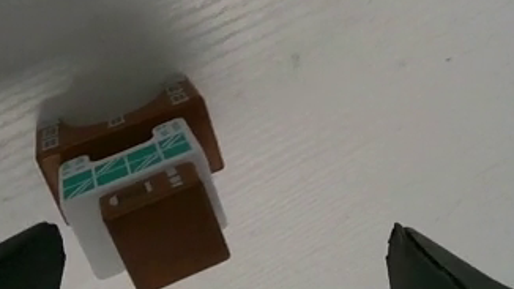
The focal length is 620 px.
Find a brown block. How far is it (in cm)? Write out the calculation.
Location: (160, 218)
Opposite edges: (144, 180), (186, 277)
Apparent size = √((186 − 144)² + (277 − 180)²) = 106 px
Real size ≈ 3.1 cm
Depth = focal length × real size / apparent size = 620 × 3.1 / 106 = 18.1 cm
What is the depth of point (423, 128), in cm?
28.0
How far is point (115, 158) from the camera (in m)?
0.195
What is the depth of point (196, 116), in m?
0.214
